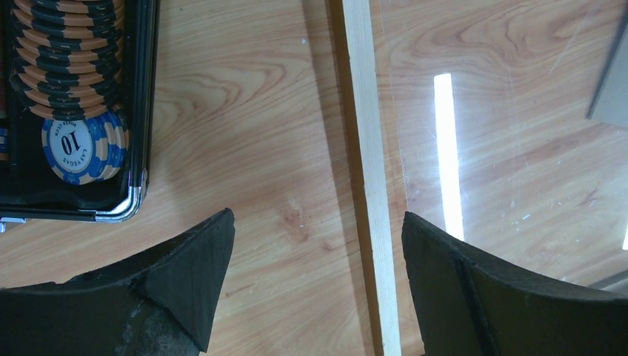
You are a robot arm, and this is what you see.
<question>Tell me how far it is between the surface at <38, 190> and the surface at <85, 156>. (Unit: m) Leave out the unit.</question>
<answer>0.025</answer>
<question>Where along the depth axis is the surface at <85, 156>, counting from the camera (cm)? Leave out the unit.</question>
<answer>14.8</answer>
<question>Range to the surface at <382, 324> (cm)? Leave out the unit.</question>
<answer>23.9</answer>
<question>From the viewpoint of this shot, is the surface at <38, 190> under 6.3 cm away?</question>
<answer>No.</answer>
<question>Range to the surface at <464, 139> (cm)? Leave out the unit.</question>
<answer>24.4</answer>
